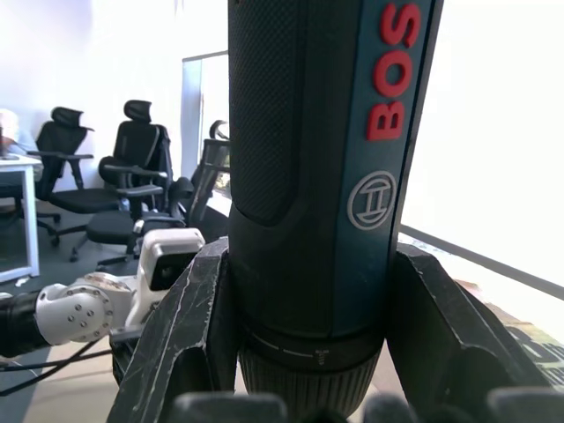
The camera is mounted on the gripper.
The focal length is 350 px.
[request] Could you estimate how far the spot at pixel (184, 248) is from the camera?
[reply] 28.0 cm
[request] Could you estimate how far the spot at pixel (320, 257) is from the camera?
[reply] 6.3 cm
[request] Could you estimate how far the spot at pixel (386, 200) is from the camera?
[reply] 6.3 cm
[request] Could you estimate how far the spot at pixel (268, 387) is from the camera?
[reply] 8.1 cm
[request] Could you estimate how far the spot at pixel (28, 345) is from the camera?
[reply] 31.7 cm
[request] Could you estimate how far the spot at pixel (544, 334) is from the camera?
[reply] 54.3 cm
